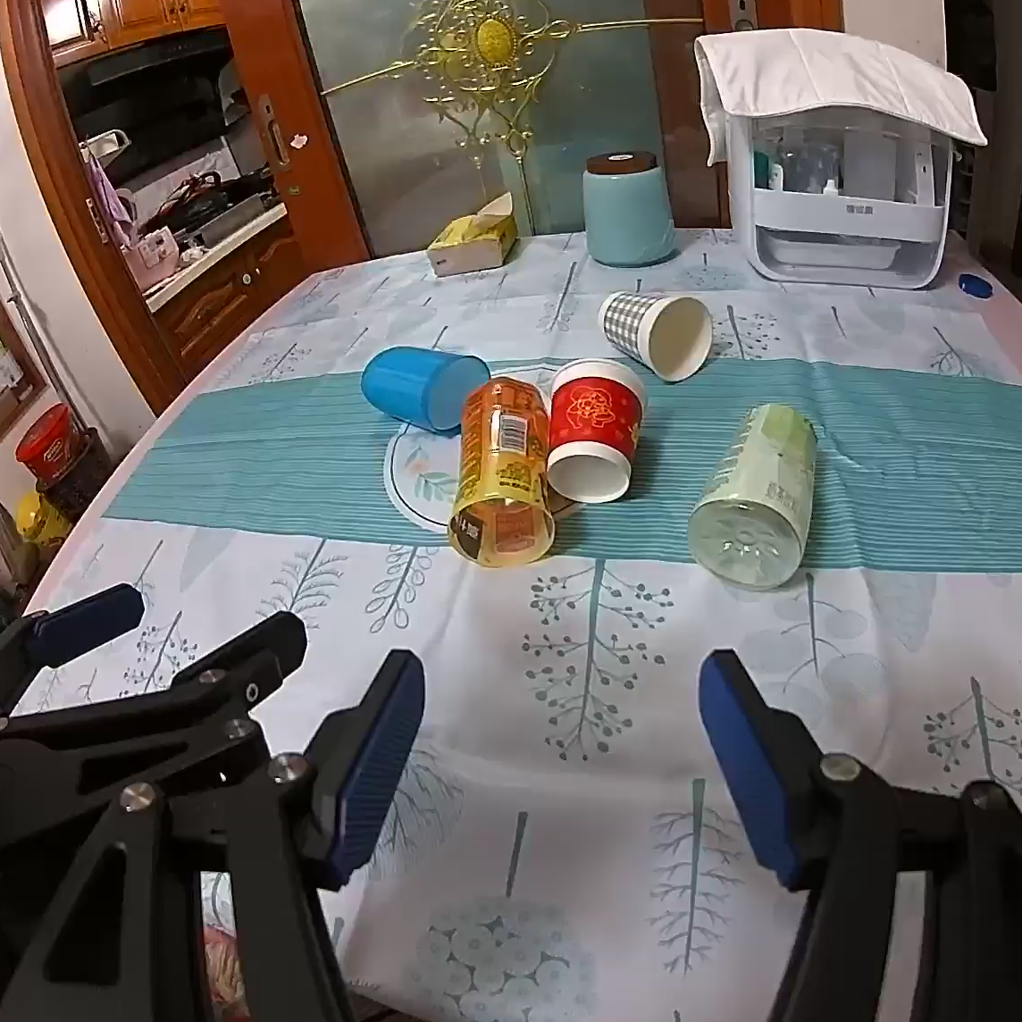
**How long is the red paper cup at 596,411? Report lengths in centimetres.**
9.7cm

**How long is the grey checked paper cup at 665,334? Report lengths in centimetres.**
9.2cm

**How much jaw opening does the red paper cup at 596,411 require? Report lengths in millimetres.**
56mm

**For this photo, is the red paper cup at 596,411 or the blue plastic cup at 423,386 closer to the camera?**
the red paper cup

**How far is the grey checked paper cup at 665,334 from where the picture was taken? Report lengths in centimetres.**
42.4cm

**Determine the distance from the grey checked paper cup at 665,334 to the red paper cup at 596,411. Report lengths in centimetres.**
13.2cm

